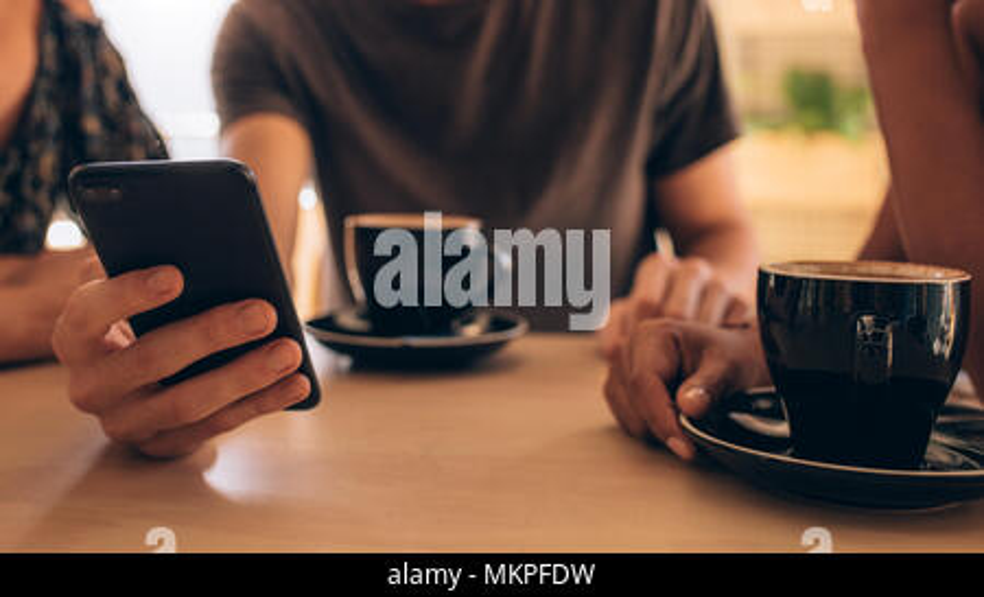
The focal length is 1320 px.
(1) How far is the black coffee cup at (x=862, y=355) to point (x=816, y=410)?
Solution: 31 mm
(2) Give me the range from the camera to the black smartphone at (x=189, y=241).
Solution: 553 mm
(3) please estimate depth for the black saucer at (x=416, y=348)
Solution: 762 mm
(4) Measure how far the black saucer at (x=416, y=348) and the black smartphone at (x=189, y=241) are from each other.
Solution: 232 mm
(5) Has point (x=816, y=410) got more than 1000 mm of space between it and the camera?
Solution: No
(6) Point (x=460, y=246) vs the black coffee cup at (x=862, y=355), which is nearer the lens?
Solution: The black coffee cup at (x=862, y=355)
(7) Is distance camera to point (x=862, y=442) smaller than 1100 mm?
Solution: Yes
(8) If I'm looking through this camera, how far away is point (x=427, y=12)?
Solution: 1131 mm
